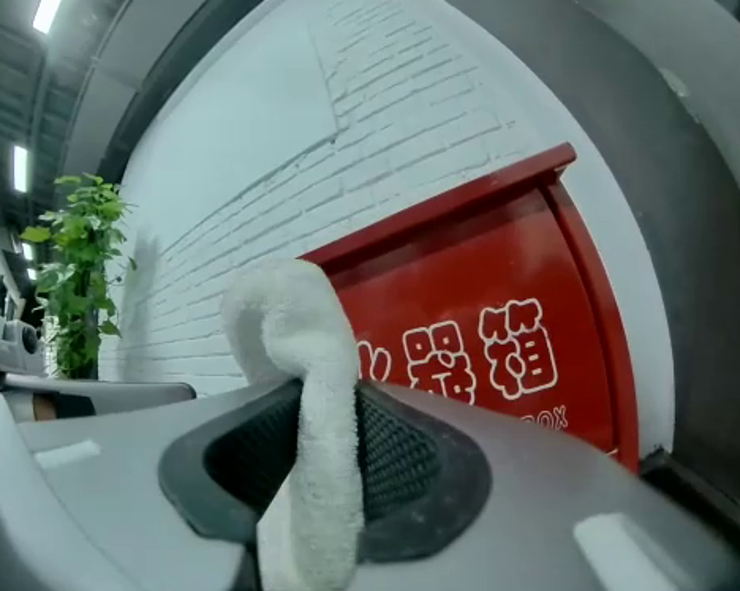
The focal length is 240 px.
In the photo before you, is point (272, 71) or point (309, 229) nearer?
point (309, 229)

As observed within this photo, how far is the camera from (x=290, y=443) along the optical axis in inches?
3.62

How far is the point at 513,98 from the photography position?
36.2 centimetres

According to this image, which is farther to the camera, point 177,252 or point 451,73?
point 177,252

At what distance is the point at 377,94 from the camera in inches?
19.43

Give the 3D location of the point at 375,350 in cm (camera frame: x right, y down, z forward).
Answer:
(0.5, 4.7, 20.8)

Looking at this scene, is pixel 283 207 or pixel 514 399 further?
pixel 283 207

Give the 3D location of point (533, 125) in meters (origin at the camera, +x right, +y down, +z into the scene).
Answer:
(0.328, -0.308, 0.351)

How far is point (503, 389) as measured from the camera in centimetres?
16.6

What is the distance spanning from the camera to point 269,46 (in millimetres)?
741

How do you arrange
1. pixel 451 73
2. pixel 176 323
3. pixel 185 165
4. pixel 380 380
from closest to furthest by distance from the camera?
pixel 380 380, pixel 451 73, pixel 176 323, pixel 185 165

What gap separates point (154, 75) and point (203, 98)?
130.1 centimetres

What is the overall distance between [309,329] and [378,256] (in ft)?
0.423

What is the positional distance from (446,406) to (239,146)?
1004 mm

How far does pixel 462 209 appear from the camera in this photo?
18.1 centimetres

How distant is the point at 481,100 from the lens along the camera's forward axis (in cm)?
39.4

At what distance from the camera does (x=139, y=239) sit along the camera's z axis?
108.2cm

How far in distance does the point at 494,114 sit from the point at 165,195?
154.2 cm

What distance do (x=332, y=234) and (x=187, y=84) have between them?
219.5cm

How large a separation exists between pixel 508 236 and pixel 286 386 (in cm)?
18.3

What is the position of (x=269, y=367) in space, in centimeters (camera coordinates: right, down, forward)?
(-4.6, 3.5, 10.5)

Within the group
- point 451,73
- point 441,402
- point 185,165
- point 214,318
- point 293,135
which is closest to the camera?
point 441,402

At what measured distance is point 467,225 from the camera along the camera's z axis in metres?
0.187
